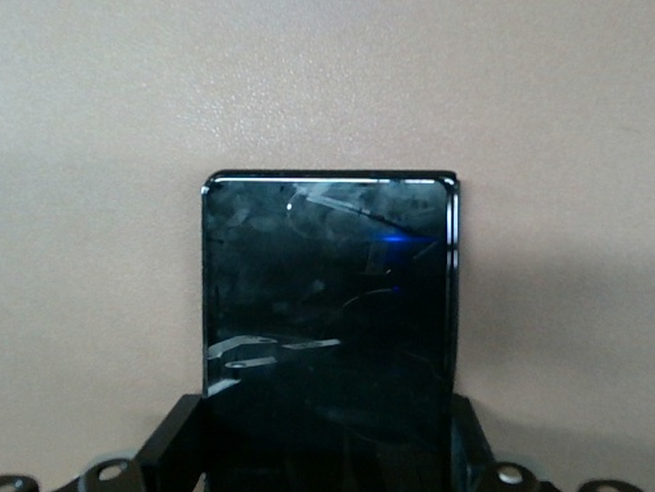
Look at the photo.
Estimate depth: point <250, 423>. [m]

0.147 m

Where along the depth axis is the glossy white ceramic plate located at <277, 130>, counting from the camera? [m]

I don't see any glossy white ceramic plate in this image.

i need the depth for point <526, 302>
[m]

0.145 m

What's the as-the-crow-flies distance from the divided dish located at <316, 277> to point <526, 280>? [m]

The camera can't see the divided dish from here.

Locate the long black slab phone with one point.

<328, 325>

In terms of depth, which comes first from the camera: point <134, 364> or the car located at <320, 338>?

The camera can't see the car from here.

